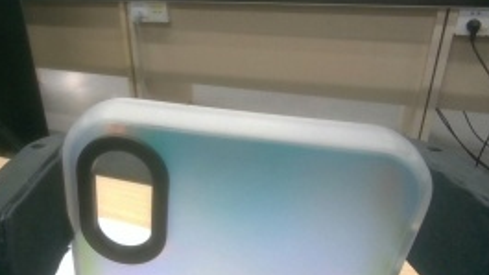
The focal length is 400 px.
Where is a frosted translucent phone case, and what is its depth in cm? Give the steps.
Position in the image: (299, 192)
Endpoints: (74, 224), (419, 224)
Apparent size = 419 - 74 = 345 px
True size ≈ 7.0 cm
Depth = focal length * true size / apparent size = 400 * 7.0 / 345 = 8.1 cm
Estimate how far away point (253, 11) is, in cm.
153.3
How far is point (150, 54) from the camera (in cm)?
177.0
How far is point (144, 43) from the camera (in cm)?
175.6
